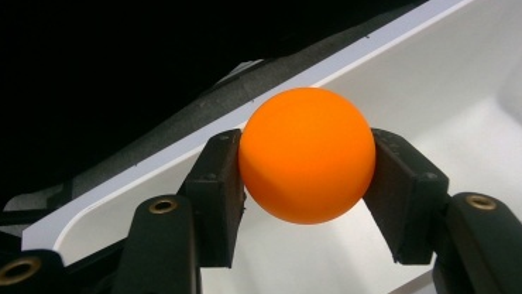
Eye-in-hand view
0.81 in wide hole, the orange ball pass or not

no

